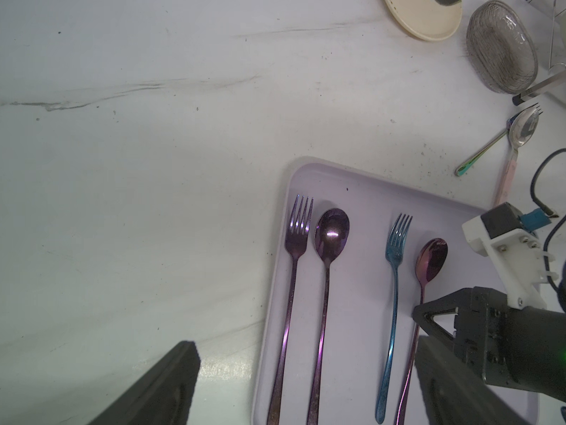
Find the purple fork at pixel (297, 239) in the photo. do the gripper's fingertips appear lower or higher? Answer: Lower.
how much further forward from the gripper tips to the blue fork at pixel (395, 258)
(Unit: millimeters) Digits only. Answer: 166
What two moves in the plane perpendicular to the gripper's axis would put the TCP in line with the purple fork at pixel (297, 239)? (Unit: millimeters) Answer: right 7 and down 48
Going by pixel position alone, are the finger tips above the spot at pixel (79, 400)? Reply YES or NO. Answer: YES.
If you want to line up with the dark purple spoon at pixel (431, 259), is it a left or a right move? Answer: right
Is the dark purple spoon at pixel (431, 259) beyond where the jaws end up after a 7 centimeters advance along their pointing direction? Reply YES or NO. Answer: YES.
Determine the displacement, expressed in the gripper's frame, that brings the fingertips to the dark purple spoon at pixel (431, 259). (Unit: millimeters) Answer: right 167, down 86 and forward 164
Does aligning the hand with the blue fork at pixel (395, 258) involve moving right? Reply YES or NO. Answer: YES.
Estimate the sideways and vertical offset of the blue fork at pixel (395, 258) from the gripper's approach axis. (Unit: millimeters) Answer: right 125 and down 85
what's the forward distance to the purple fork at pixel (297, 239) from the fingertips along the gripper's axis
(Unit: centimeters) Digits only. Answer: 14.6
